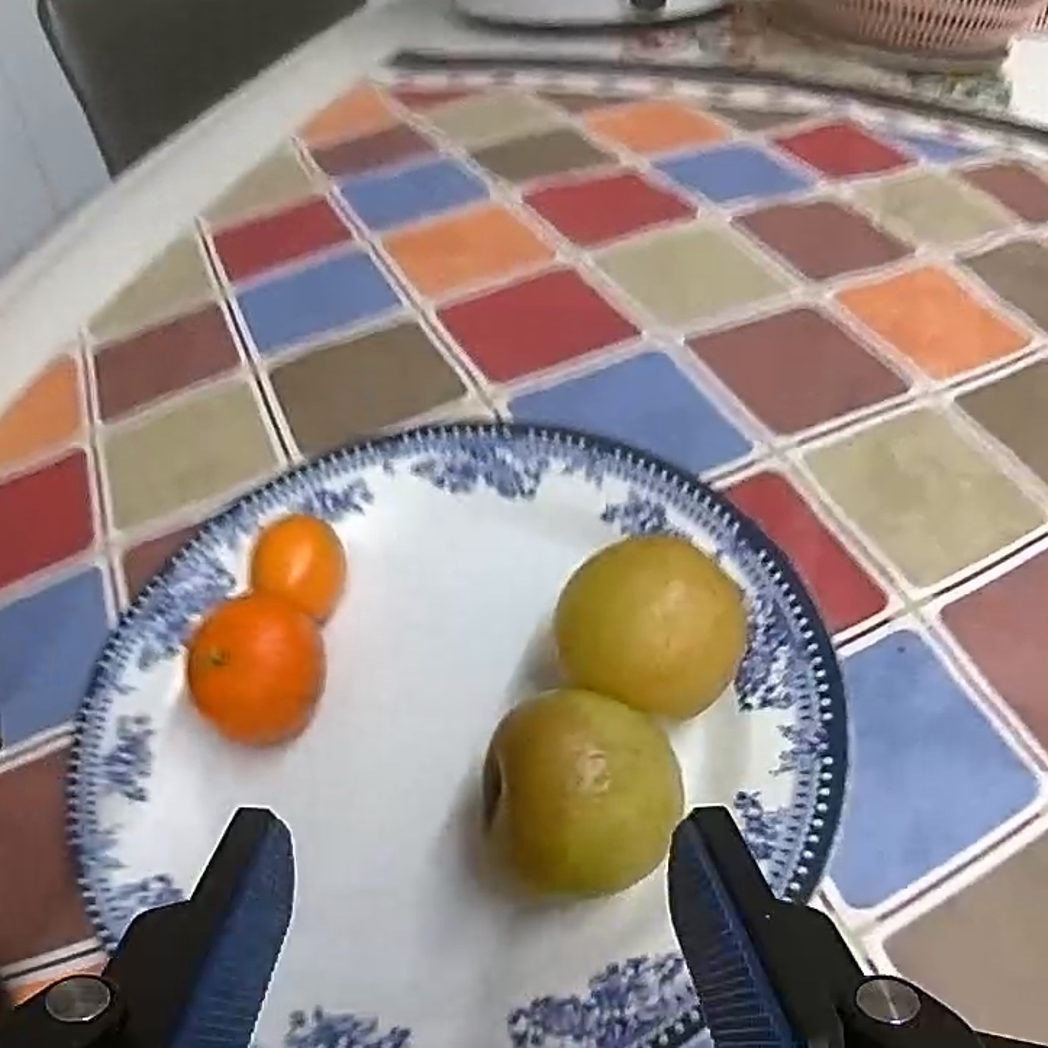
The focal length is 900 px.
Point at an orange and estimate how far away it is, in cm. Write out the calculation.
Pixel: (252, 660)
Opposite edges: (255, 593), (255, 744)
Size in pixels = 744 - 593 = 151 px
Actual size ≈ 4.1 cm
Distance from the camera = focal length × actual size / size in pixels = 900 × 4.1 / 151 = 24.4 cm
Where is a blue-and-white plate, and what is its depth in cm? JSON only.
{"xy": [431, 993], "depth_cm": 19.7}
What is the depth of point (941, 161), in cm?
42.1
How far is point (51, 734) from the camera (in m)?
0.265
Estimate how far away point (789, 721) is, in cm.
22.1
